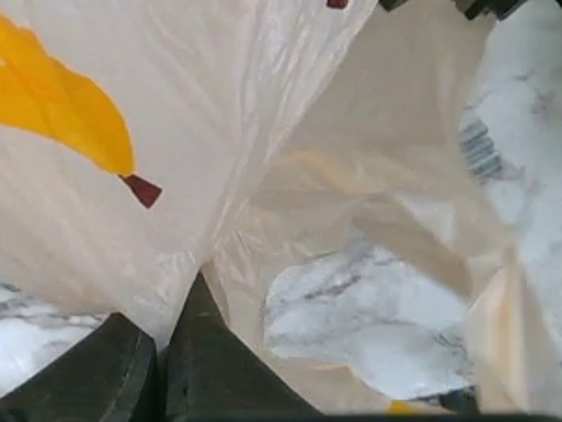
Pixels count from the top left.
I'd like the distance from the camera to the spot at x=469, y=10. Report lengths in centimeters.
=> 23 centimeters
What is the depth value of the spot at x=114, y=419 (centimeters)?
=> 7 centimeters
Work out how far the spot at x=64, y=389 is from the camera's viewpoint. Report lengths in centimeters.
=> 8 centimeters
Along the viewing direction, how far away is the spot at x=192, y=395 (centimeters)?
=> 8 centimeters
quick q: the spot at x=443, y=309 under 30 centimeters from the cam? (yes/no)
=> No
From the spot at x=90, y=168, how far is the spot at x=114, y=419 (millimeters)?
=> 64 millimeters
